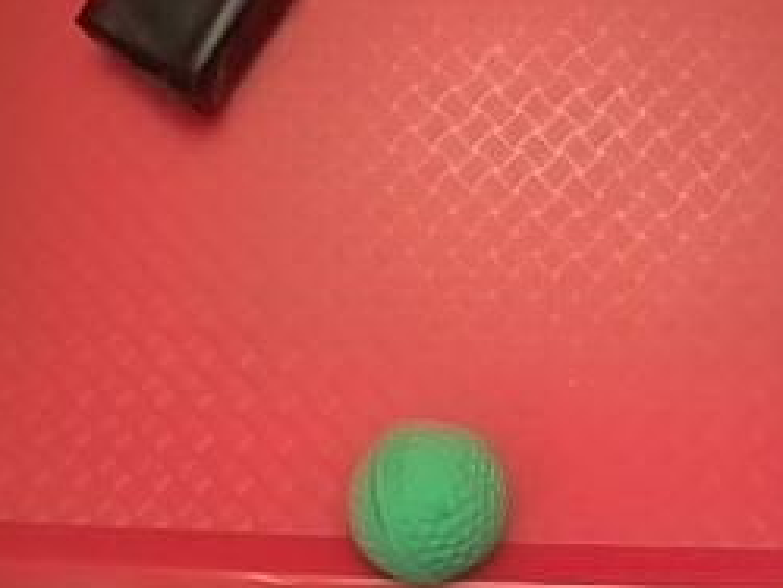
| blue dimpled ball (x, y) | No blue dimpled ball in this image |
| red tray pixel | 551,136 |
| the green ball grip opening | 4.0 cm |
